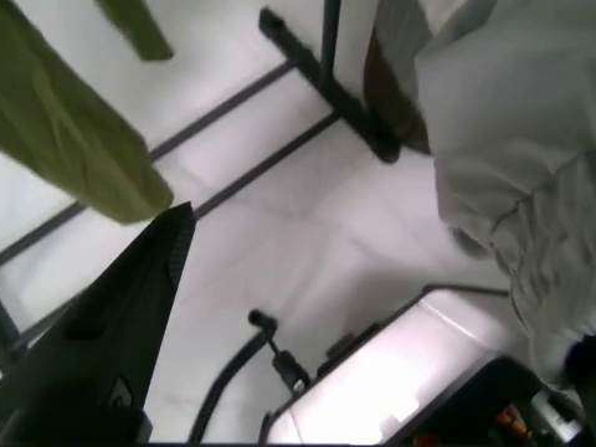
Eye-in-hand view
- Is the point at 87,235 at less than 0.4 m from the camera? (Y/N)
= N.
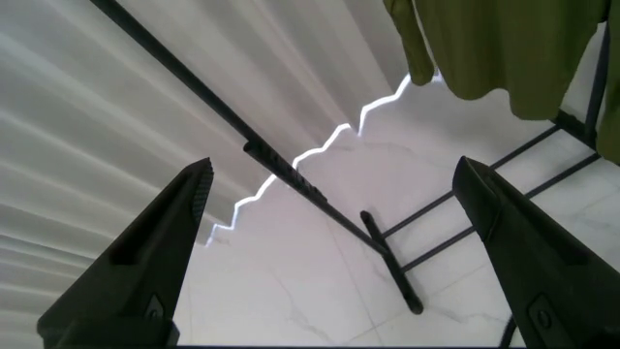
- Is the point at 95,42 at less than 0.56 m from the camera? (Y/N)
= N.
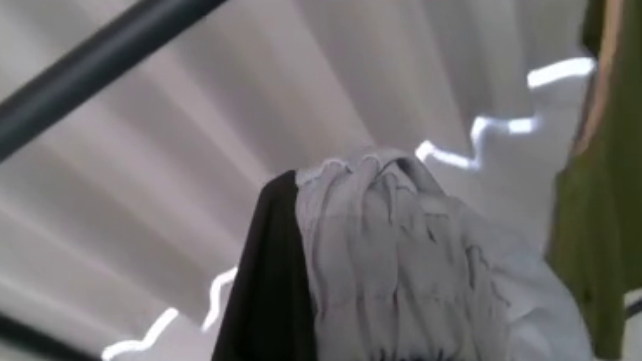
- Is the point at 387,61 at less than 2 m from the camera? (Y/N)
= Y.
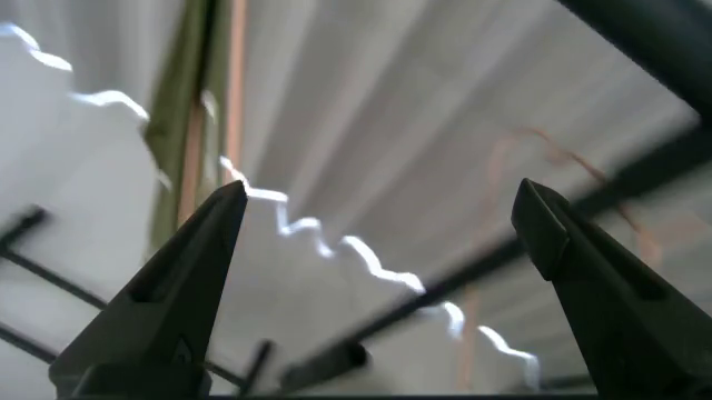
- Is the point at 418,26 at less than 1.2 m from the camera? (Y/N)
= Y.
